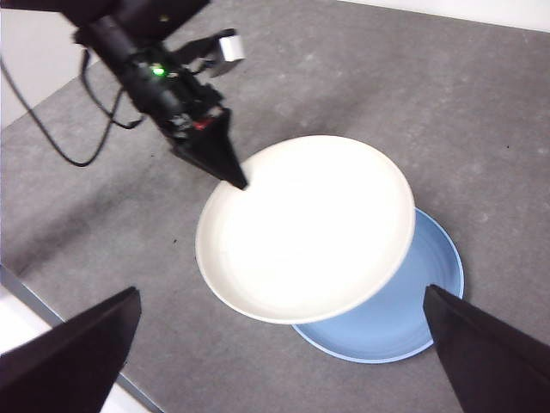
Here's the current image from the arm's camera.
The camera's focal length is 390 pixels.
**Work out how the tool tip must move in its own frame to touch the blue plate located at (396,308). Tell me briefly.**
About 12.1 cm right, 17.9 cm down and 24.0 cm forward.

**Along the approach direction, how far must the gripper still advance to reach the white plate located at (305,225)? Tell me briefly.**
22.7 cm more.

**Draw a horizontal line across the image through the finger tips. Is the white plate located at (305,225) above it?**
Yes.

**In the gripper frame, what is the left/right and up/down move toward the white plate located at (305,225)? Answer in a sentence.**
To line the gripper up with the white plate located at (305,225) in its own frame, it should move 2.2 cm right and 7.7 cm down.

